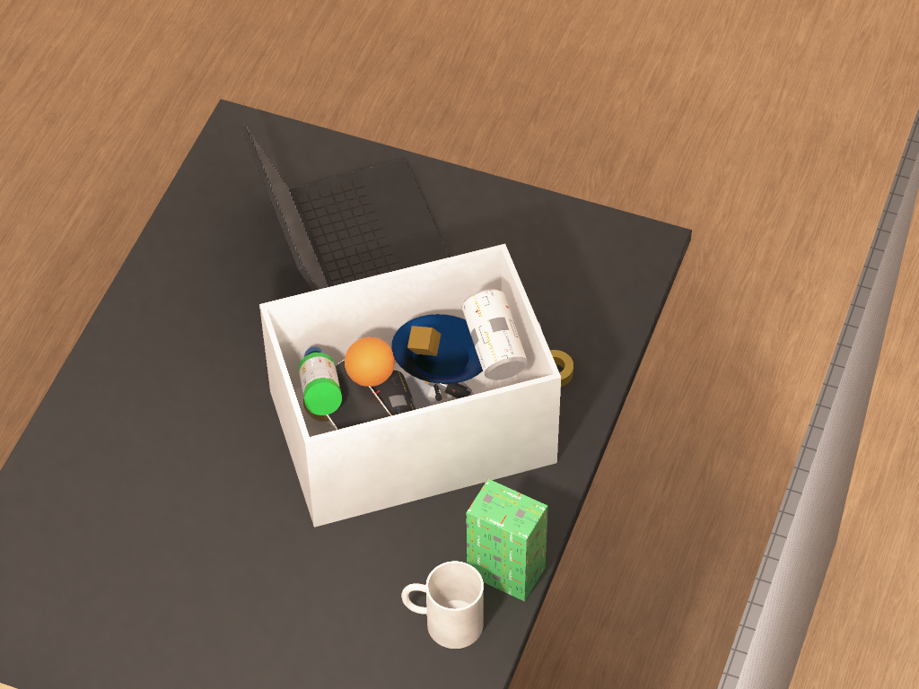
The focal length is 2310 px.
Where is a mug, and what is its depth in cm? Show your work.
Location: (451, 604)
Edge pixels: (429, 574), (479, 634)
Apparent span = sqrt((479 - 429)^2 + (634 - 574)^2) = 78 px
Real span ≈ 11.3 cm
Distance from the camera = focal length * real span / apparent span = 2310 * 11.3 / 78 = 334.7 cm
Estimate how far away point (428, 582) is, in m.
3.249
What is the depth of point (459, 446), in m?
3.377
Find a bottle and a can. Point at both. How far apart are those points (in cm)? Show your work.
Bottle: at (319, 382), depth ≈ 335.3 cm
Can: at (494, 334), depth ≈ 336.7 cm
Offset across the image ≈ 26.4 cm
Depth offset = 336.7 - 335.3 = 1.4 cm
Total distance = sqrt(offset across the image^2 + depth offset^2) = sqrt(26.4^2 + 1.4^2) = 26.4 cm
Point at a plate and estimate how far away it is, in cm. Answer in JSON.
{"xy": [450, 353], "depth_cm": 344.6}
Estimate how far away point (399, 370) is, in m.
3.597
